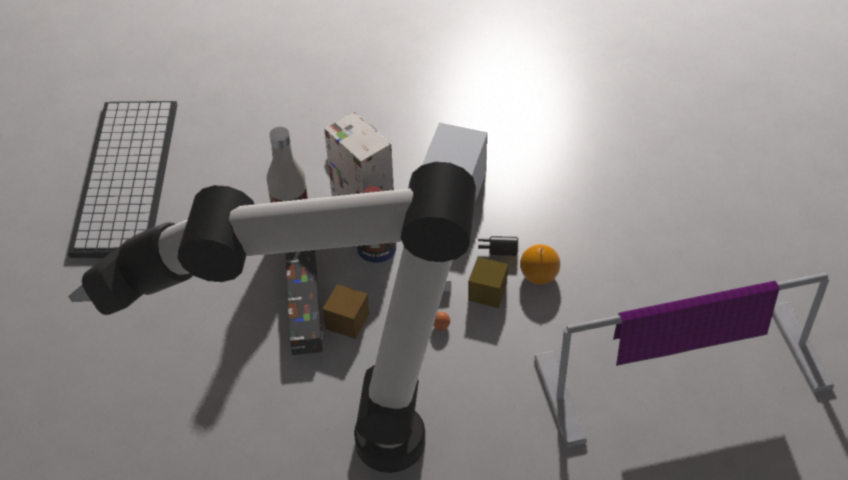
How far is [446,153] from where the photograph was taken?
79.87 inches

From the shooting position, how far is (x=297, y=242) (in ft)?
4.61

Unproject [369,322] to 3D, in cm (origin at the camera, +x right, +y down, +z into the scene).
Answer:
(-8.4, 12.8, 192.4)

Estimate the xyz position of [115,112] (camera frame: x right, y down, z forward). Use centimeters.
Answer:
(-55.0, -22.7, 221.7)

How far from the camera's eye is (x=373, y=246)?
1.97 meters

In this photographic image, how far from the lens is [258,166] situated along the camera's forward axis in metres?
2.15

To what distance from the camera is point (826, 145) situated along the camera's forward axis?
7.073 feet

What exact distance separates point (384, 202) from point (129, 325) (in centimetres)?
70.7

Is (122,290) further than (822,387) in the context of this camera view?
No

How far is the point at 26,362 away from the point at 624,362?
89.5cm

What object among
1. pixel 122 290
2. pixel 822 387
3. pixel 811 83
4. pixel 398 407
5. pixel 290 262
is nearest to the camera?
pixel 122 290

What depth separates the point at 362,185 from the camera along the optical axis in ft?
6.46

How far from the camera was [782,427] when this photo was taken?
70.43 inches

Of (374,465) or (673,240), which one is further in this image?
(673,240)

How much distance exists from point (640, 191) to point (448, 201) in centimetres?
81.2

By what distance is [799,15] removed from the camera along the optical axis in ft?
7.82

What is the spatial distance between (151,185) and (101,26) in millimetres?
467

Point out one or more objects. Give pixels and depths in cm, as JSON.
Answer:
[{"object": "plug", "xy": [501, 245], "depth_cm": 198.4}, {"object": "box", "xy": [303, 302], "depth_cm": 190.6}]
